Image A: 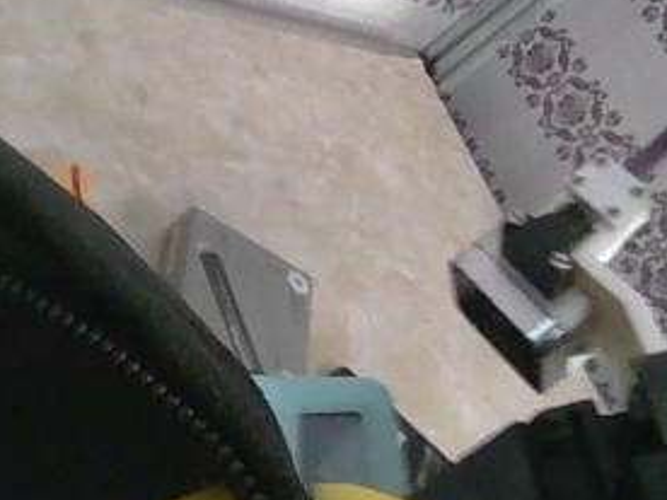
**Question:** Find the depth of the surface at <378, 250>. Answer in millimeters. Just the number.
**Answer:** 672

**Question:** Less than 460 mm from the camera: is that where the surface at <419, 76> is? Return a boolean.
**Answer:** False

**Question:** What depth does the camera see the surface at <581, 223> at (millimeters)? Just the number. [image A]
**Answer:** 276

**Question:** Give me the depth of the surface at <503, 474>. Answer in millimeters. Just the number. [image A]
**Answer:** 237

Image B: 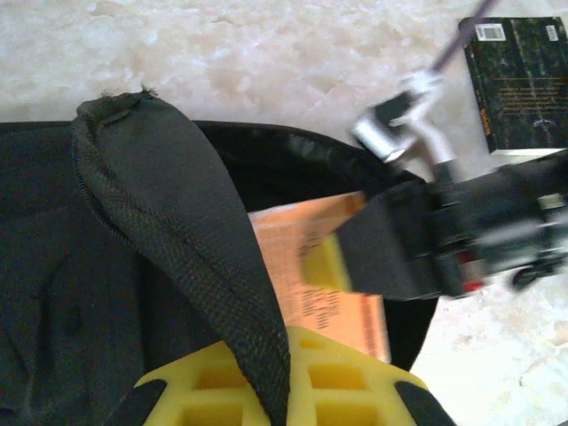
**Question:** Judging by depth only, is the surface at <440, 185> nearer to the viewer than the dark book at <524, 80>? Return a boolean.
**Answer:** True

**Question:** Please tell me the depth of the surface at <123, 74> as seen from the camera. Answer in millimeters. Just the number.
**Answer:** 433

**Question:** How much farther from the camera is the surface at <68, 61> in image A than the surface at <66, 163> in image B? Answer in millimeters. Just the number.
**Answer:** 247

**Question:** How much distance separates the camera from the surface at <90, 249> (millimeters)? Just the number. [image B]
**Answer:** 293

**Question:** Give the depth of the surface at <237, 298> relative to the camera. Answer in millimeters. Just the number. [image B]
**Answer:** 68

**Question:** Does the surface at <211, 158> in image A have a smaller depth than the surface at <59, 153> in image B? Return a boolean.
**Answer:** False

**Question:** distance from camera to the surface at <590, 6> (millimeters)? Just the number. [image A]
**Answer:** 869

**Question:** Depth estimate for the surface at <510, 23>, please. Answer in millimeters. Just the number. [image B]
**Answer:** 492

